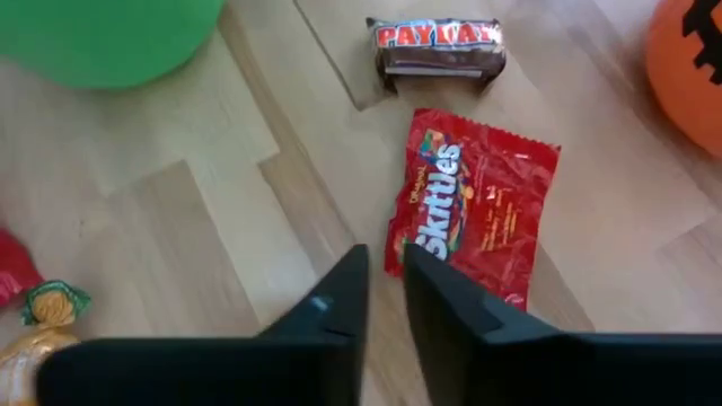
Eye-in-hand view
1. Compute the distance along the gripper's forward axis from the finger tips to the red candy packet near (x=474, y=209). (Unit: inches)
Around 2.1 in forward.
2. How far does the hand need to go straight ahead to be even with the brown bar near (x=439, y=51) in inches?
Looks like 3.5 in.
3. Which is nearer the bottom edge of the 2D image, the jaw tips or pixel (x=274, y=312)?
Pixel (x=274, y=312) is closer to the bottom edge than the jaw tips.
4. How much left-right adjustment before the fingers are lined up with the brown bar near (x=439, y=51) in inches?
From here, 1.0 in to the right.
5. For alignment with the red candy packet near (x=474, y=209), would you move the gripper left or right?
Looks like right.
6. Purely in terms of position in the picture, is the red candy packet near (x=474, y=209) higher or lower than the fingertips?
In the picture, the red candy packet near (x=474, y=209) appears higher than the fingertips.
